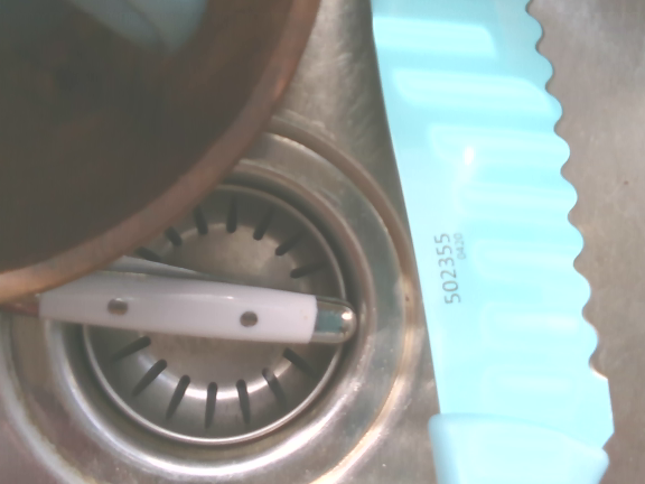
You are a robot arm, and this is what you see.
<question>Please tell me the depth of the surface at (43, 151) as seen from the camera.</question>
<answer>Around 17.2 centimetres.</answer>
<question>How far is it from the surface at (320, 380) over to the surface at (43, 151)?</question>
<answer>Around 10.1 centimetres.</answer>
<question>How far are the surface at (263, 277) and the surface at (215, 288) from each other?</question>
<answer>Around 2.6 centimetres.</answer>
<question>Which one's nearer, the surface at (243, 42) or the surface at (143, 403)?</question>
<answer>The surface at (243, 42).</answer>
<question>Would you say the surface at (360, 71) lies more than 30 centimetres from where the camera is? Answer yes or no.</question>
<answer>No.</answer>
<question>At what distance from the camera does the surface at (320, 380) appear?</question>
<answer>Around 20.7 centimetres.</answer>
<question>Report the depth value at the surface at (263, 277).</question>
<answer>Around 21.0 centimetres.</answer>
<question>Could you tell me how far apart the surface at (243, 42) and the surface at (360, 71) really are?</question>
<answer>Around 5.2 centimetres.</answer>
